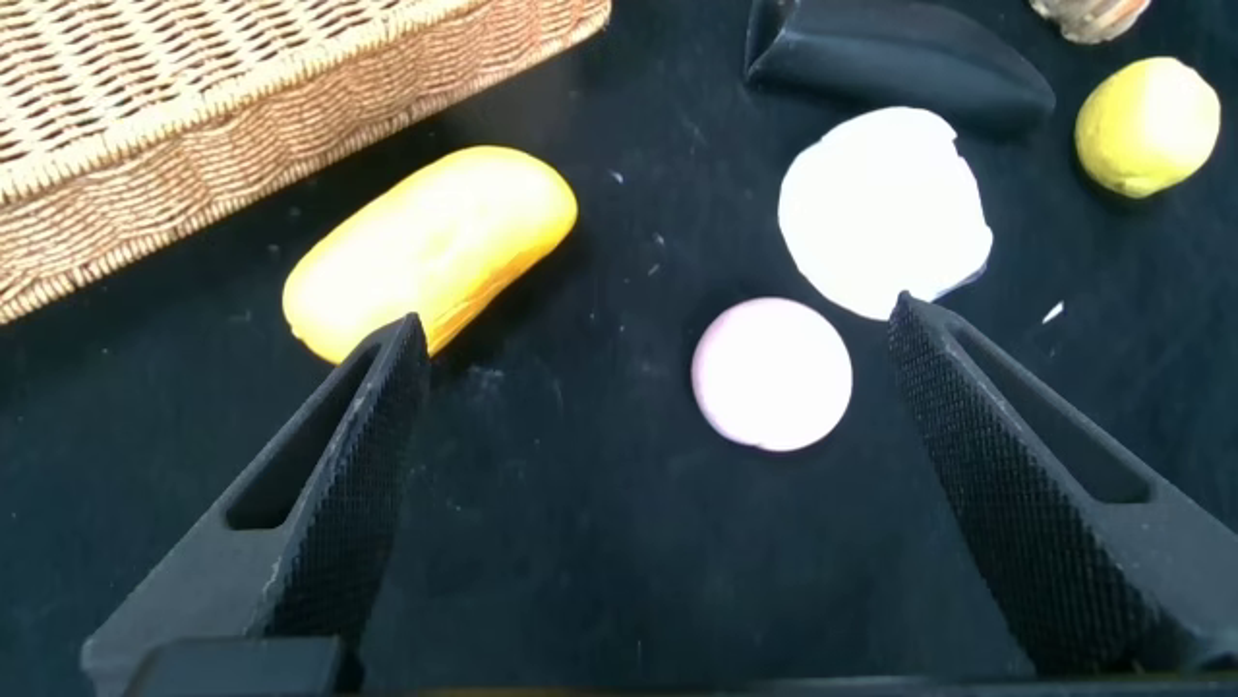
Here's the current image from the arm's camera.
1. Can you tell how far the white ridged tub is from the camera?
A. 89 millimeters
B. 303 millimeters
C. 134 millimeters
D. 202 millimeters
B.
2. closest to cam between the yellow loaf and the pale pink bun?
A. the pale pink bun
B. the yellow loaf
B.
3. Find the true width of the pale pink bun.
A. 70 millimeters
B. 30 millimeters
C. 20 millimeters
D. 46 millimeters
A.
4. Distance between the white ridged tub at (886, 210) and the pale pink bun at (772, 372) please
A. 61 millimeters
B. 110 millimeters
B.
